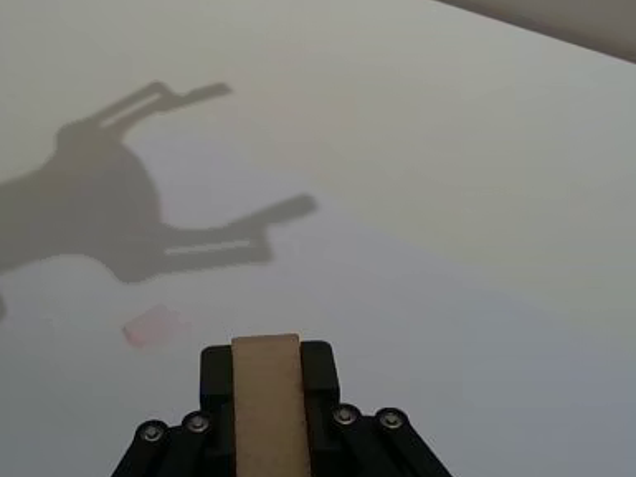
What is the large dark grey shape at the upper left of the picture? A shadow of a robot gripper
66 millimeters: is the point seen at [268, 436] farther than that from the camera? yes
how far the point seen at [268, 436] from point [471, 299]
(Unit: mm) It's about 119 millimeters.
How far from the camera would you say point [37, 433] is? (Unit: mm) Looks like 195 millimeters.
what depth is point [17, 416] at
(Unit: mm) The camera is 197 millimeters from point [17, 416].
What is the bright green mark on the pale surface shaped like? The mark on the pale surface is not green but a faint pink, and it is an irregular smudge.
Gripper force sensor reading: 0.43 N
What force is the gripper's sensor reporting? The gripper's force sensor is reporting 0.43 N.
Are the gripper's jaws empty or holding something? The jaws are holding something between them.
